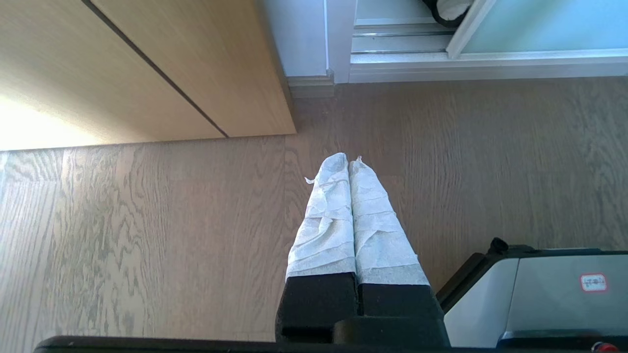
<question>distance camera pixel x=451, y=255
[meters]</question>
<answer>0.704 meters.</answer>
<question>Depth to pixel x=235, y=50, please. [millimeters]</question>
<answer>401 millimeters.</answer>
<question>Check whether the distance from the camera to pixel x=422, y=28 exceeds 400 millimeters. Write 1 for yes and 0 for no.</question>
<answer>1</answer>
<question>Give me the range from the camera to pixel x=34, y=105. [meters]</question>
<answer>0.531 meters.</answer>
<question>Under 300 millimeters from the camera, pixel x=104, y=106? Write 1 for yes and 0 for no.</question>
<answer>0</answer>
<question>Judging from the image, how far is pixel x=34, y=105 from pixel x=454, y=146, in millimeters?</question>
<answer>826 millimeters.</answer>
